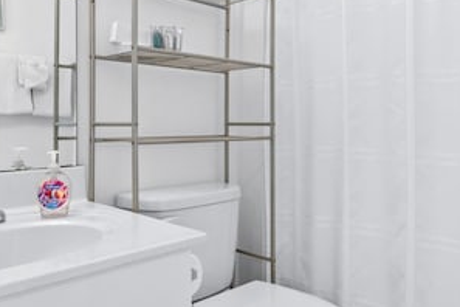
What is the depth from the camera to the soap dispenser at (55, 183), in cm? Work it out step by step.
Edge pixels: (54, 149), (53, 217)
True span across the view ≈ 16.4 cm
Span in pixels = √((54 − 53)² + (217 − 149)²) = 68 px
Focal length ≈ 450 px
Depth = focal length × true span ÷ span in pixels = 450 × 16.4 ÷ 68 = 108.5 cm
